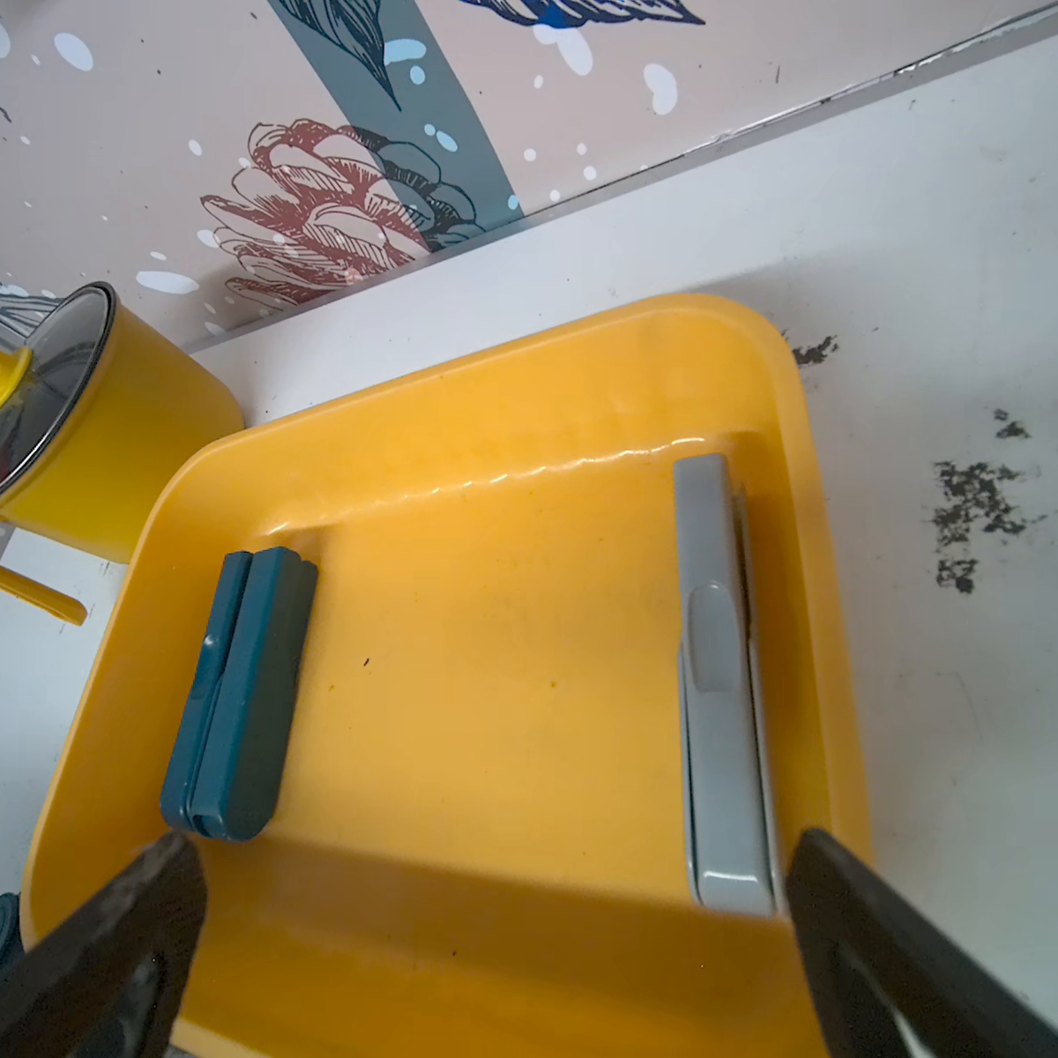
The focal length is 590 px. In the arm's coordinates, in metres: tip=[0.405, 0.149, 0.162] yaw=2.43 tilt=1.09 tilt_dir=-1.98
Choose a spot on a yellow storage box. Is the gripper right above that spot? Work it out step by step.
Yellow storage box: pixel (476, 367)
Going straight down, the gripper lands at: (689, 886)
Offset right in the picture ≈ -0.052 m
Offset up in the picture ≈ 0.187 m
Picture right, in the arm's axes = (cos(yaw), sin(yaw)) = (cos(2.43), sin(2.43)) = (-0.757, 0.653)
Picture up, in the arm's axes = (-sin(yaw), cos(yaw)) = (-0.653, -0.757)
Move = offset right × picture right + offset up × picture up = -0.052 × (-0.757, 0.653) + 0.187 × (-0.653, -0.757) = (-0.083, -0.176) m
Target = tip + move = (0.405, 0.149) + (-0.083, -0.176) = (0.322, -0.027) m
Distance to move = √((-0.083)² + (-0.176)²) = 0.195 m
Lined up (within 0.02 m)? 0.195 ≥ 0.02, so no
